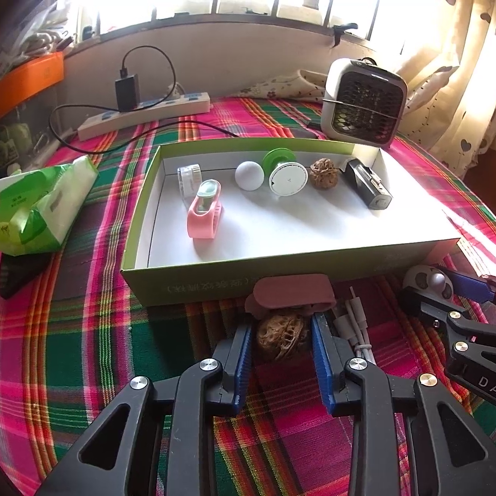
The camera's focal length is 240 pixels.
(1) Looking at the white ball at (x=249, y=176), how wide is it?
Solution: Probably around 1.0in.
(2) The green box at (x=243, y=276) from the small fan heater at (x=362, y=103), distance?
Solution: Somewhere around 11.5in.
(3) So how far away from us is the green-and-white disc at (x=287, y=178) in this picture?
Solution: That's 7.4in.
